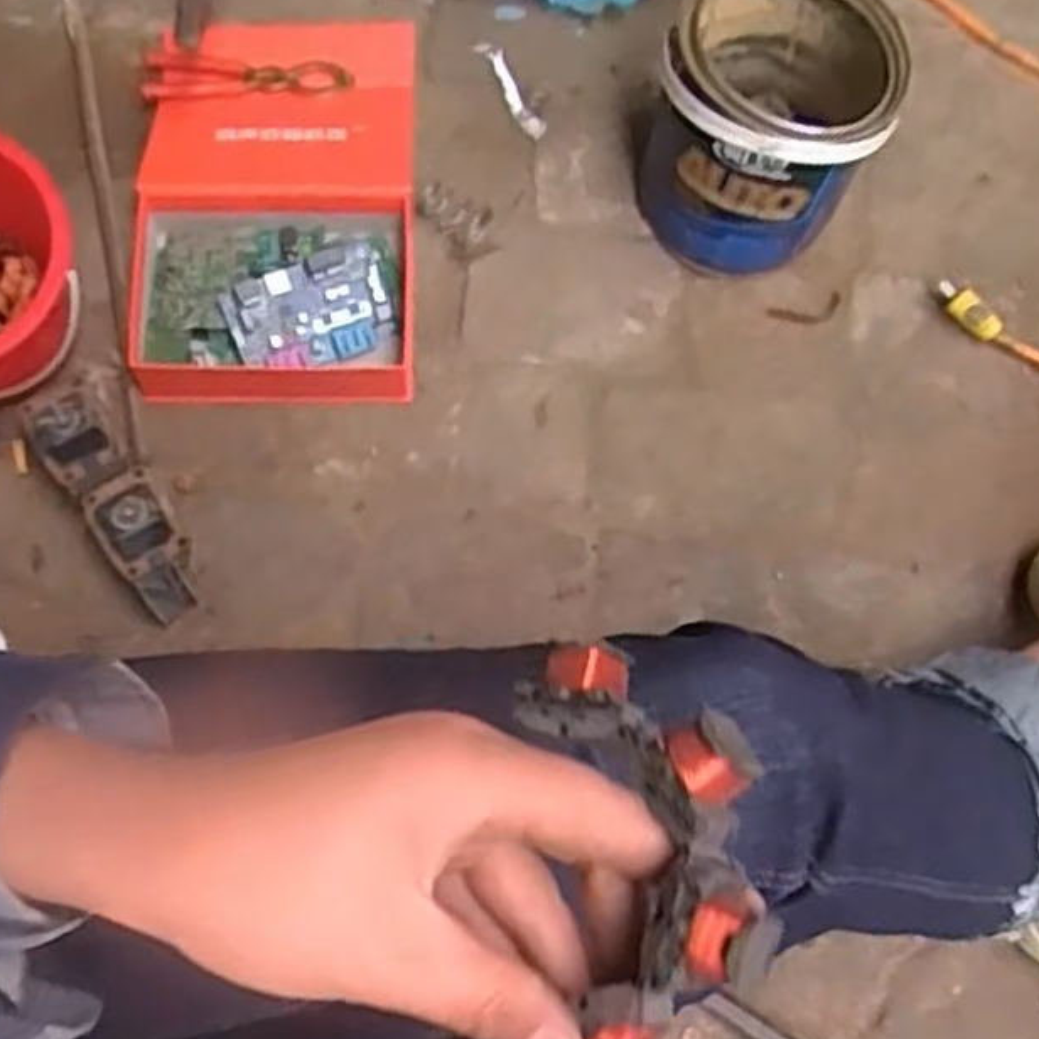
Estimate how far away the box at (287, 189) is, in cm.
90.9
